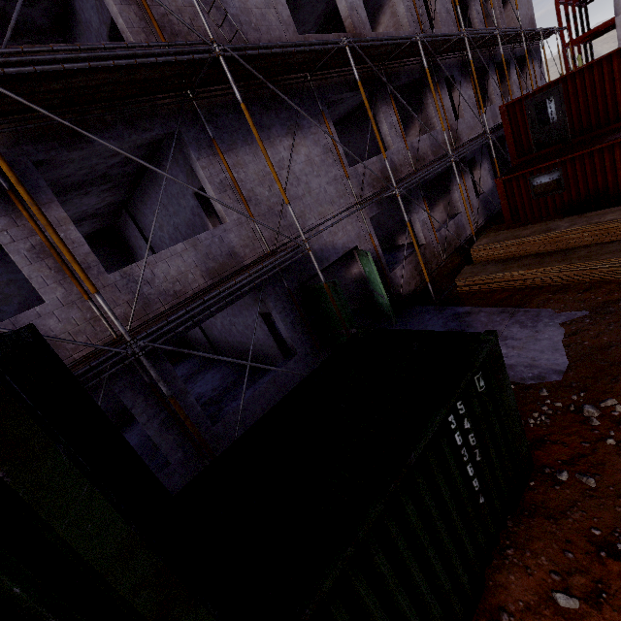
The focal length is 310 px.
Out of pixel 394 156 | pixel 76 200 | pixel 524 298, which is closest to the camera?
pixel 524 298

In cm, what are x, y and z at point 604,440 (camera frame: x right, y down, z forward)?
(451, 198, 475)

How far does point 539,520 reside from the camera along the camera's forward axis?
4.18 meters

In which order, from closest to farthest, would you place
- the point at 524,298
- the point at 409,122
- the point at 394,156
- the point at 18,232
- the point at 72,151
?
the point at 18,232
the point at 72,151
the point at 524,298
the point at 394,156
the point at 409,122

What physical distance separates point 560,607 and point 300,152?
1030cm

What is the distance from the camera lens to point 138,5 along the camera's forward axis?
21.6 feet

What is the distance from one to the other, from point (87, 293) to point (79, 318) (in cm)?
53

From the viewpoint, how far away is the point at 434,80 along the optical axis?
14.2 m

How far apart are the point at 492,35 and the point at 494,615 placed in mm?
21477

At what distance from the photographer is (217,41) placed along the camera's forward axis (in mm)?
7676

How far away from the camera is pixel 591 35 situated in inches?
1252

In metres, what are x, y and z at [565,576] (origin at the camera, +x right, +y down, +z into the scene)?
(3.01, 3.14, 3.66)

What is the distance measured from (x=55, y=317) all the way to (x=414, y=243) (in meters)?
9.10

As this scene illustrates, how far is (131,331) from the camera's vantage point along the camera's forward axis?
6.07 metres

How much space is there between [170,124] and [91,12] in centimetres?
397

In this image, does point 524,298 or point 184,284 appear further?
point 524,298

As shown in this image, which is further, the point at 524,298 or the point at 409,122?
the point at 409,122

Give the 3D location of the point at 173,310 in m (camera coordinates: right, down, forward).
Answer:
(-2.86, -0.01, 6.46)

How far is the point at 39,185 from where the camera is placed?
5.48 m

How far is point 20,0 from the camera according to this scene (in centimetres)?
527

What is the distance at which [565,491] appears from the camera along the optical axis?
4.39 m

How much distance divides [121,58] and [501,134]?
844 inches
